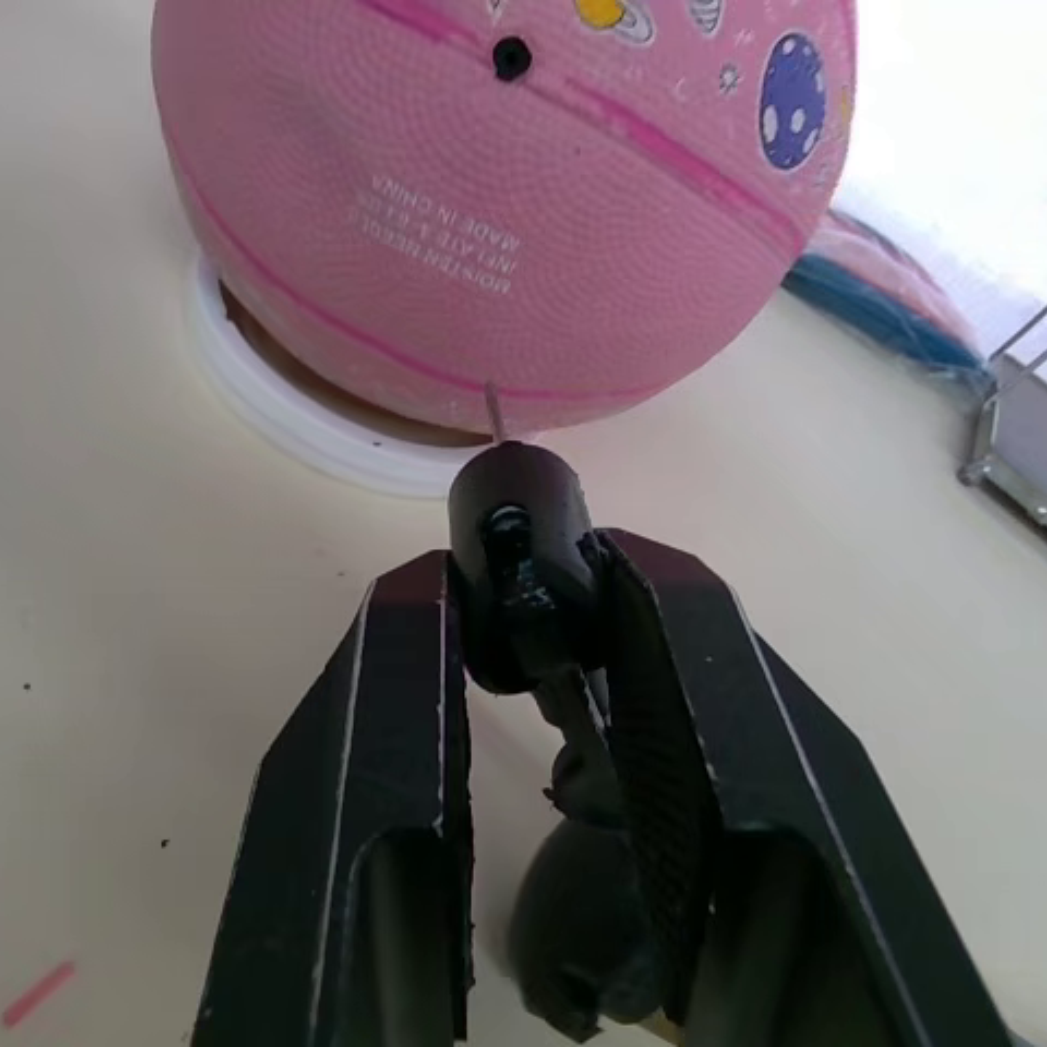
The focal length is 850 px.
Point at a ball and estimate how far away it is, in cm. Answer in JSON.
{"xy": [539, 197], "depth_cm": 15.7}
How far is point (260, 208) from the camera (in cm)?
17.2
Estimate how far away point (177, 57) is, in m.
0.170
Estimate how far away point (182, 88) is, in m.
0.172
